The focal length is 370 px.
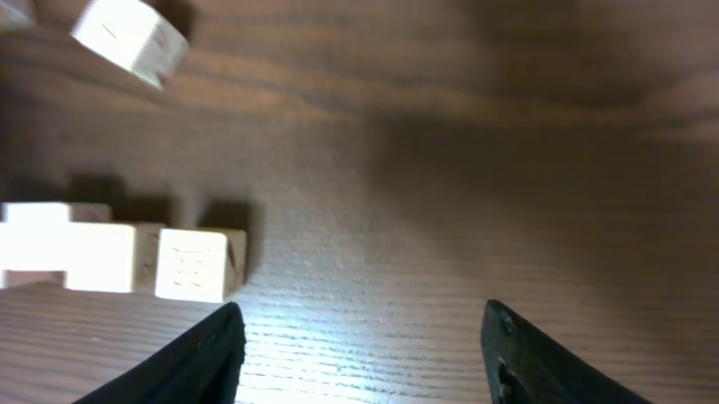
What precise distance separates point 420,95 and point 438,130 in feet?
0.067

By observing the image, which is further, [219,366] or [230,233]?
[230,233]

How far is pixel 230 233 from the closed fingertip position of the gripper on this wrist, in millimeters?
95

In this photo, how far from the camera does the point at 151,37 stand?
169 millimetres

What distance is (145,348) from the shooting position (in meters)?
0.189

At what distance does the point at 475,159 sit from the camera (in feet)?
0.609

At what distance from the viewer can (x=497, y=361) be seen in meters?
0.086

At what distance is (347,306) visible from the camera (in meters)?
0.186

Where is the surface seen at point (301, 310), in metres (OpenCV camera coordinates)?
(-0.028, 0.056, 0.186)

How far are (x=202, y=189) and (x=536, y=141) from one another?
17.4 cm

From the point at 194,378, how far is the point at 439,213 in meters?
0.140

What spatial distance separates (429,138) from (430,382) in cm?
12.3

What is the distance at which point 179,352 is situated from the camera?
67 millimetres

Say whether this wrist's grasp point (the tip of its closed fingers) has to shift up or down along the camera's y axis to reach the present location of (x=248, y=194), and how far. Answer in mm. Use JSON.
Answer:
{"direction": "up", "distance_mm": 38}

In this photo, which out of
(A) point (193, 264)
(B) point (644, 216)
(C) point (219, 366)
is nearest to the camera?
(C) point (219, 366)

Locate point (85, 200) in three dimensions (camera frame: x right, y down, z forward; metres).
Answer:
(-0.145, 0.000, 0.194)

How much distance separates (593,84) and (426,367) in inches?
6.59

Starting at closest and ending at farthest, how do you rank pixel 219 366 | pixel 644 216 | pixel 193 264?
pixel 219 366, pixel 193 264, pixel 644 216

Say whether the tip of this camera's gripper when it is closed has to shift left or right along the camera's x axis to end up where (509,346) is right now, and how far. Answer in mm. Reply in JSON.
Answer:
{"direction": "right", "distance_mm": 33}

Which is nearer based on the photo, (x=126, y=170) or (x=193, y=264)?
(x=193, y=264)

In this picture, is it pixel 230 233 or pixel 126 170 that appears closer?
pixel 230 233

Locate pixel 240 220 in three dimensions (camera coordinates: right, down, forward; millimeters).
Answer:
(-60, 10, 190)

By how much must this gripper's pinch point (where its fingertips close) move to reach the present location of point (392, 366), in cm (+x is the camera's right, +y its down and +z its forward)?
(1.9, 4.9, 8.9)

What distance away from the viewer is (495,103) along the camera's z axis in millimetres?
186

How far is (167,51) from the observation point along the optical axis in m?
0.184

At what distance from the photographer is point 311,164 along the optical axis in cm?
18.9

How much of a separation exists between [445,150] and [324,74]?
0.245 feet
